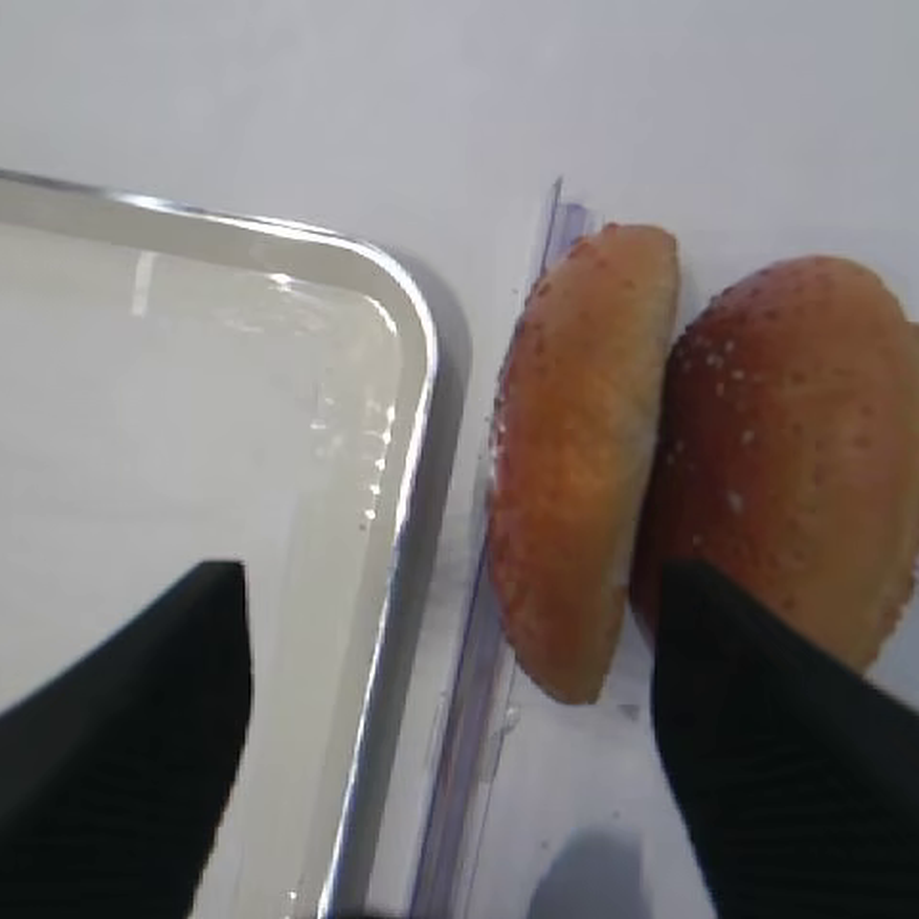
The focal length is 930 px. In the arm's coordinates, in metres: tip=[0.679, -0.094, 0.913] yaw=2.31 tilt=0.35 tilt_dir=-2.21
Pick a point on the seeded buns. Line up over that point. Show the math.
Seeded buns: pixel (803, 450)
Spot straight below the gripper: (480, 510)
Gap right in the image: about 0.053 m
Gap up in the image: about 0.021 m
Image right, in the arm's axes = (cos(yaw), sin(yaw)) = (cos(2.31), sin(2.31)) = (-0.674, 0.739)
Image up, in the arm's axes = (-sin(yaw), cos(yaw)) = (-0.739, -0.674)
Move = gap right * image right + gap up * image up = 0.053 * (-0.674, 0.739) + 0.021 * (-0.739, -0.674) = (-0.051, 0.025) m
Goal = tip + move = (0.679, -0.094) + (-0.051, 0.025) = (0.628, -0.069) m
Distance to move = sqrt((-0.051)^2 + 0.025^2) = 0.057 m
Already lined up (within 0.02 m)? 0.057 >= 0.02, so no
